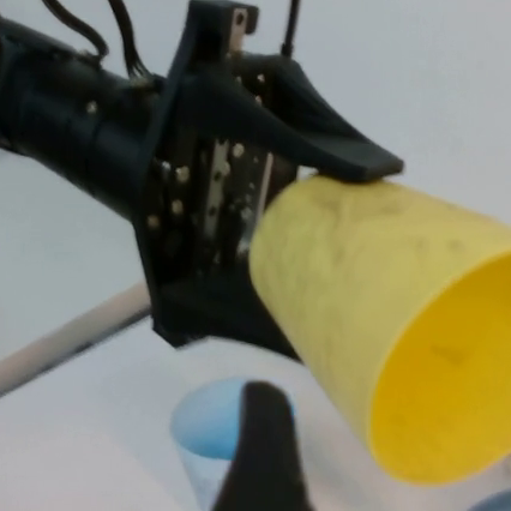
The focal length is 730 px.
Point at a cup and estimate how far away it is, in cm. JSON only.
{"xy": [398, 307], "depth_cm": 17.6}
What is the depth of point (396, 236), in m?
0.193
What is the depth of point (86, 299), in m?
0.788
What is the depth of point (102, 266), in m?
0.840
